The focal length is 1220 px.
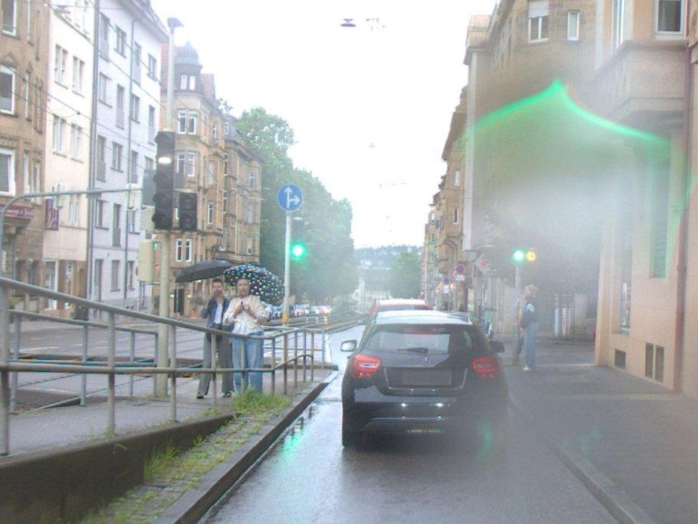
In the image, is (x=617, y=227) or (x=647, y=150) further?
(x=617, y=227)

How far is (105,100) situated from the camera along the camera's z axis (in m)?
74.7

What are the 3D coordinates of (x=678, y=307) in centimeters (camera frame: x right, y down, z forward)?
(537, 71, 1956)

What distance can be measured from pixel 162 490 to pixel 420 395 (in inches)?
149

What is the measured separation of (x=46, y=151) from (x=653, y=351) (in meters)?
46.7

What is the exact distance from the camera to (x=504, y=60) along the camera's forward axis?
6193 cm

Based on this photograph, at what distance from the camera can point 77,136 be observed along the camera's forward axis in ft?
227

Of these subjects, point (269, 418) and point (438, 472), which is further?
point (269, 418)

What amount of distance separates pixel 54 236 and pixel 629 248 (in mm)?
44766

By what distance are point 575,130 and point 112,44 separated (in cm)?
3414

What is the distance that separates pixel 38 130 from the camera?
62.2 meters

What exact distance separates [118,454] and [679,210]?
13.4 metres

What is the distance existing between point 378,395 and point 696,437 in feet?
11.7

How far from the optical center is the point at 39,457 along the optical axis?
22.3 ft

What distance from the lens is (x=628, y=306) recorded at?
84.0 feet

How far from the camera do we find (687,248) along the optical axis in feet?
62.3

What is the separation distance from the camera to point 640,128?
2151 centimetres

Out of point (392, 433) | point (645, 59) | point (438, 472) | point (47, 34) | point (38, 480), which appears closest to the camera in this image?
point (38, 480)

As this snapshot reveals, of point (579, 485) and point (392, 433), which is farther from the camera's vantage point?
point (392, 433)

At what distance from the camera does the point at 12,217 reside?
184ft

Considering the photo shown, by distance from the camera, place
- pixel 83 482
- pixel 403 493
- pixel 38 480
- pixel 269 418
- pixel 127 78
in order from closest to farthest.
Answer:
pixel 38 480
pixel 83 482
pixel 403 493
pixel 269 418
pixel 127 78

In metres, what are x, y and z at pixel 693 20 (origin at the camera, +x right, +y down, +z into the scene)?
(4.29, -2.86, 15.00)

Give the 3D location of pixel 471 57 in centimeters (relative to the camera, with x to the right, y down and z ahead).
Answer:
(737, -1162, 7294)
